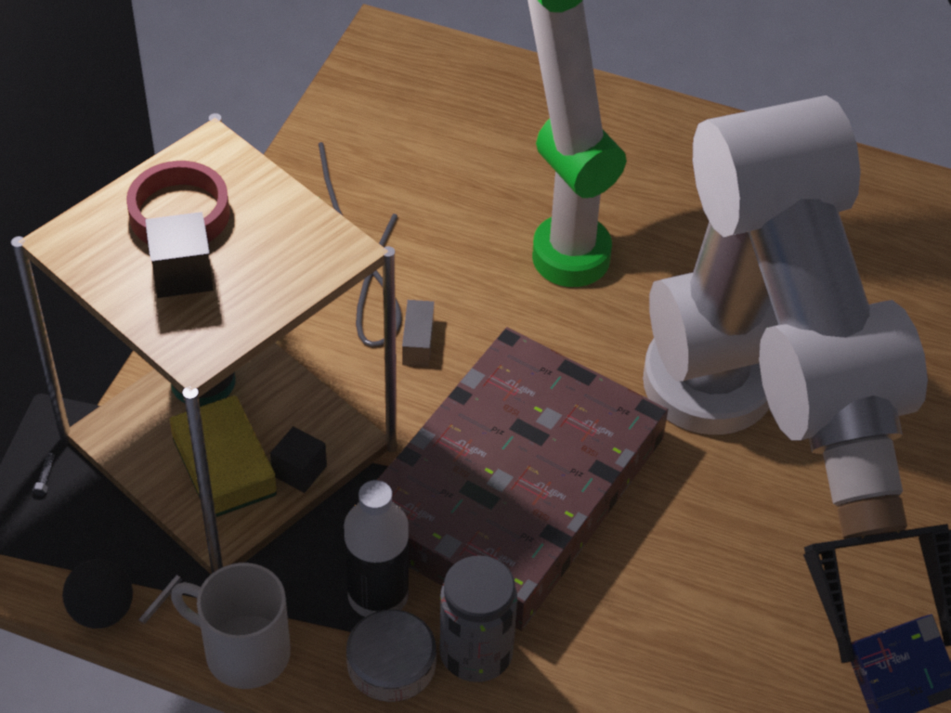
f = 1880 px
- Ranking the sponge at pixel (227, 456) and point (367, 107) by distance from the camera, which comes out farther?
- Point (367, 107).
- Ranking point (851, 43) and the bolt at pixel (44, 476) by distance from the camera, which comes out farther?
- Point (851, 43).
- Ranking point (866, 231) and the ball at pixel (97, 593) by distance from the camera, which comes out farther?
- Point (866, 231).
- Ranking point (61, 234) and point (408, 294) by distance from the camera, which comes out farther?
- Point (408, 294).
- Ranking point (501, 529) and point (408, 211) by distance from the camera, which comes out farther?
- Point (408, 211).
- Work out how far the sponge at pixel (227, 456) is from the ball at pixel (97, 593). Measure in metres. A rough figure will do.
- 0.2 m.
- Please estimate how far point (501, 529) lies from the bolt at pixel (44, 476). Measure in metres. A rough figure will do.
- 0.5 m.
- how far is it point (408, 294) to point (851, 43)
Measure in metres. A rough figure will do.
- 1.7 m.
